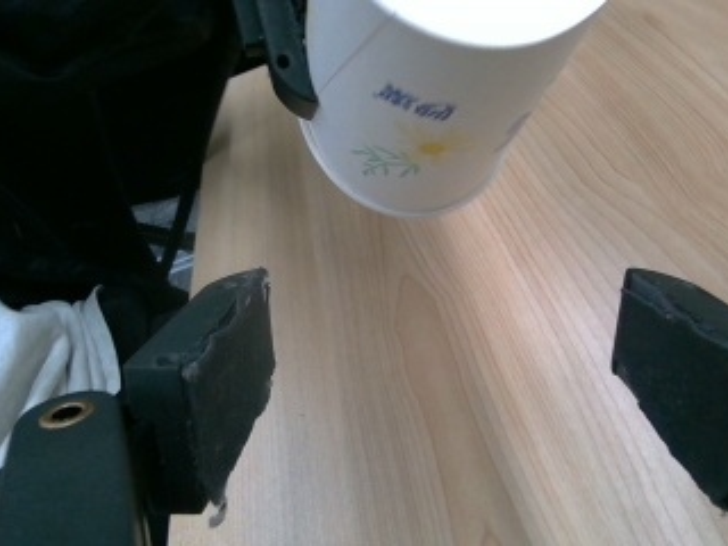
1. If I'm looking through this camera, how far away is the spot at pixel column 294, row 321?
about 26.5 cm
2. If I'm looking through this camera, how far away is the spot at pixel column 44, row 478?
about 5.5 cm
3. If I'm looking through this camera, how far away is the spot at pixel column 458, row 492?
about 18.3 cm
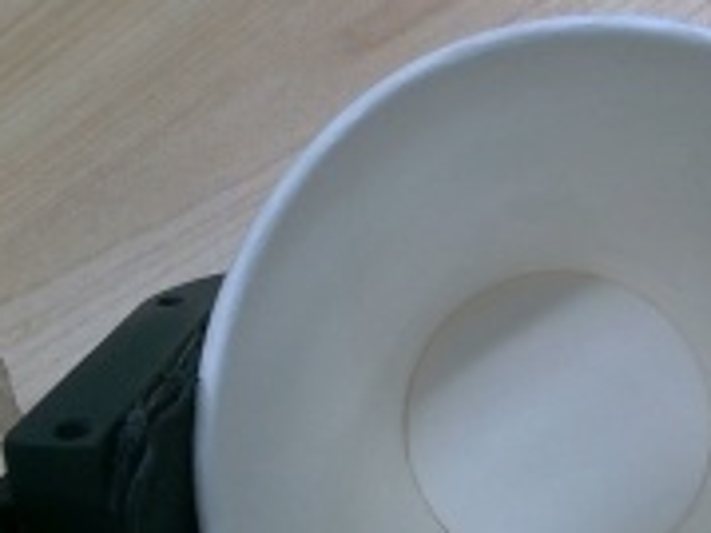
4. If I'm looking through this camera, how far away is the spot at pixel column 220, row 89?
about 17.0 cm
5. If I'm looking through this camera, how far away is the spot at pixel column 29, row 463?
about 7.1 cm
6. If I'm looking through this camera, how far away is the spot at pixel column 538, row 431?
about 13.6 cm
